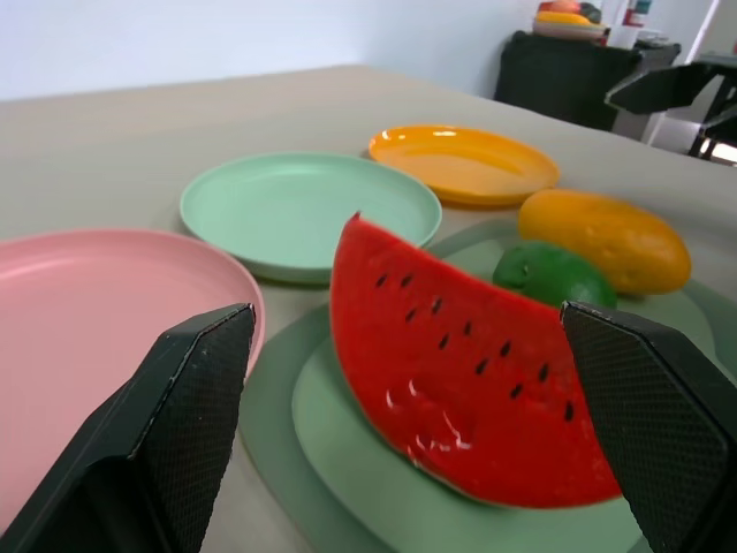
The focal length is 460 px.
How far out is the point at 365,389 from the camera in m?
0.193

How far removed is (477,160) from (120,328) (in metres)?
0.408

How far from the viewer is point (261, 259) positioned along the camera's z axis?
0.266 m

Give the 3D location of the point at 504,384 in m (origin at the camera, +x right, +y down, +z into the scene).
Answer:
(0.049, 0.038, 0.164)

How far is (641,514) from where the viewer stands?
0.072 m

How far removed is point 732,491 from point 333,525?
5.31 inches

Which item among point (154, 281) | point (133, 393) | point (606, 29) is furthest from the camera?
point (606, 29)

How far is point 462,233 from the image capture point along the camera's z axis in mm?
357

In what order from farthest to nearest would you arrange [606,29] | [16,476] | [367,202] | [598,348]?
[606,29] → [367,202] → [16,476] → [598,348]

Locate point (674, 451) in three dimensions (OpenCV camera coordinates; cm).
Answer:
(4.5, 2.5, 6.6)

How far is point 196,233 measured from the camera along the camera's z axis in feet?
0.963

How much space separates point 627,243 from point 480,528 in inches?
7.65

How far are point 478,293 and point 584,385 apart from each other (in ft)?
0.274

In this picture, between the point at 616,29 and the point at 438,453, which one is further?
the point at 616,29

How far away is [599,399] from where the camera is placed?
87mm

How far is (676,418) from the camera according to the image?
0.213 ft

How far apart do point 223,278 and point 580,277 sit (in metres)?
0.196

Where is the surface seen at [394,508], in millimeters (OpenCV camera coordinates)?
(10, 86, 167)

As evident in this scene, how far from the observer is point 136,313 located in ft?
0.791

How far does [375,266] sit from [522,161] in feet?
1.187

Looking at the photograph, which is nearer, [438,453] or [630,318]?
[630,318]

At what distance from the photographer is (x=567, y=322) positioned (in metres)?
0.099

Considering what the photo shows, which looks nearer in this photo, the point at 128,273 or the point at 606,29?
the point at 128,273
